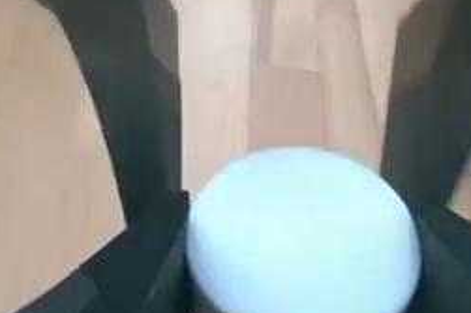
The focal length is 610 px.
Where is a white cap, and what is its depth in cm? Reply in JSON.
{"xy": [301, 231], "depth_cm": 9.6}
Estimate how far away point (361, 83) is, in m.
0.396
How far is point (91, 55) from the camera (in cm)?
12.3
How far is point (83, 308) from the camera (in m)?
0.067
